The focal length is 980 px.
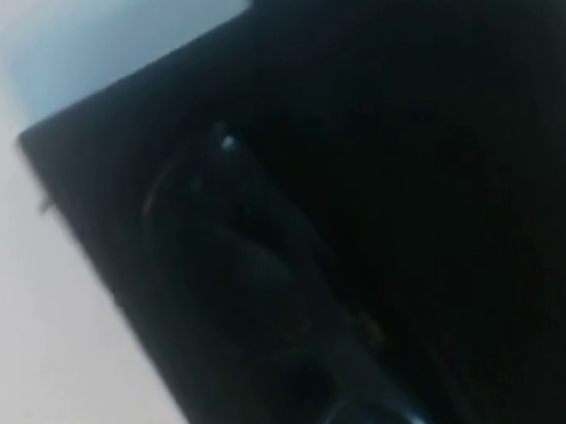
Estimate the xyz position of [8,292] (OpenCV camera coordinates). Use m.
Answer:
(-0.076, 0.023, 0.280)

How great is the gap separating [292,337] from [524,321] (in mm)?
62

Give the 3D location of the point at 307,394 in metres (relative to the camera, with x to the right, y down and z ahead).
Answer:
(0.006, 0.049, 0.261)

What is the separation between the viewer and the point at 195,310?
266 millimetres

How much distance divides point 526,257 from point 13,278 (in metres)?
0.141

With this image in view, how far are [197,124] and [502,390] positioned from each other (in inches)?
4.25

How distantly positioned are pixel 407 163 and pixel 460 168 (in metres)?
0.014

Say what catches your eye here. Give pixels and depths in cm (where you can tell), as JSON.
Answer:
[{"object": "case", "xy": [534, 202], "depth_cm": 24.6}, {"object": "glasses", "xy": [326, 395]}]

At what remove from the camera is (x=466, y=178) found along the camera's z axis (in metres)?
0.248

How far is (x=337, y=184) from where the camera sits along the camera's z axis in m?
0.258

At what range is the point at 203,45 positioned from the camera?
269 millimetres

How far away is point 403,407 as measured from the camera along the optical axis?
0.259 metres

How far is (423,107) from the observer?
9.81 inches

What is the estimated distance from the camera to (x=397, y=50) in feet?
0.820

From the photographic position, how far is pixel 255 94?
0.866 ft
